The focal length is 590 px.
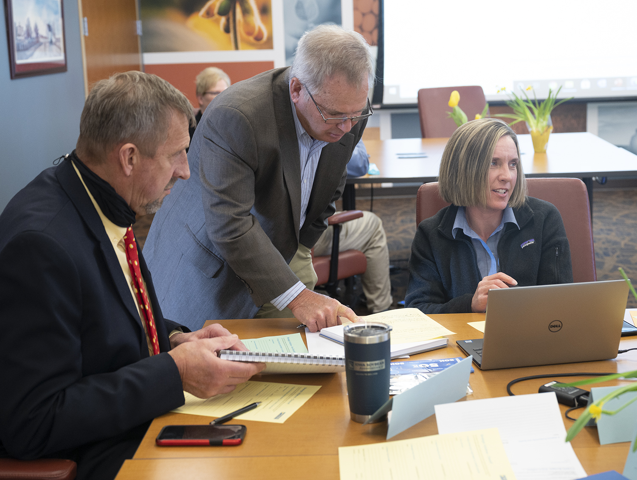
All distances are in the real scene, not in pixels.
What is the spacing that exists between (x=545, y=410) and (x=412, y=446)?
23 centimetres

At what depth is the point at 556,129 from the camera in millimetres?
5828

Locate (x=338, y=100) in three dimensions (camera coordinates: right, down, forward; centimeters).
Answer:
(5, -34, 146)

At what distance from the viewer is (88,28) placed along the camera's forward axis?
4258mm

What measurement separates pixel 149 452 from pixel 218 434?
0.36ft

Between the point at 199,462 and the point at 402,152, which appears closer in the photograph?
the point at 199,462

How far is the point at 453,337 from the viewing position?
1372mm

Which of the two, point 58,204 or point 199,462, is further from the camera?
point 58,204

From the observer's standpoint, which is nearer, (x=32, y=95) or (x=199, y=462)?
(x=199, y=462)

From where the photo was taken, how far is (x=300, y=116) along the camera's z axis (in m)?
1.63

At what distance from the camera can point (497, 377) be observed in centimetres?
116

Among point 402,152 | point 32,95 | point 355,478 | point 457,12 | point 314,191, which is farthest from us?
point 457,12

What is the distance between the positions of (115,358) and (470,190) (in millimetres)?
1138

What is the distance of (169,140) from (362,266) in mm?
1899

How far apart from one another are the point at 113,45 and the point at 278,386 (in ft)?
14.4

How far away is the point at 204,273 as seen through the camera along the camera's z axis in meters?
1.72

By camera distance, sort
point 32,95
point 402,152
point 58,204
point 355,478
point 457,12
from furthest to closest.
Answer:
point 457,12 > point 402,152 > point 32,95 > point 58,204 > point 355,478

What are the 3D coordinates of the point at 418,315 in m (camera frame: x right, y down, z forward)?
(0.26, 0.19, 1.52)

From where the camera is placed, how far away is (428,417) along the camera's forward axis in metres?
1.01

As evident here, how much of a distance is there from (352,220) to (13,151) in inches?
67.9

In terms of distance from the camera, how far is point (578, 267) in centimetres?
186

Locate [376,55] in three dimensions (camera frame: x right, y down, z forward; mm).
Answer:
(550, -1764, 5645)

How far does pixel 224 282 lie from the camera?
1729 mm
